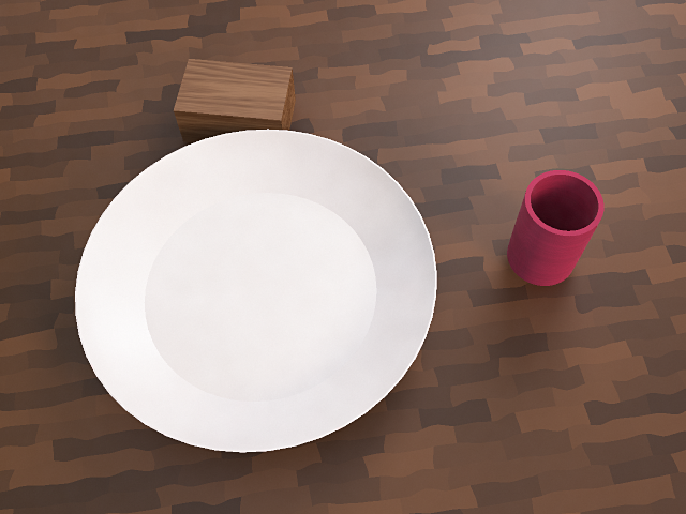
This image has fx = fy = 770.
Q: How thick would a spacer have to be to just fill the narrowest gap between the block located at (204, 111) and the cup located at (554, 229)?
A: roughly 179 mm
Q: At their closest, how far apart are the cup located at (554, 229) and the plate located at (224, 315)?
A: roughly 55 mm
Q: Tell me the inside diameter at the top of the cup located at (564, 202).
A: roughly 41 mm
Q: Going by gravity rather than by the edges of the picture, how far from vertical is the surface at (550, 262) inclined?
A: roughly 1°
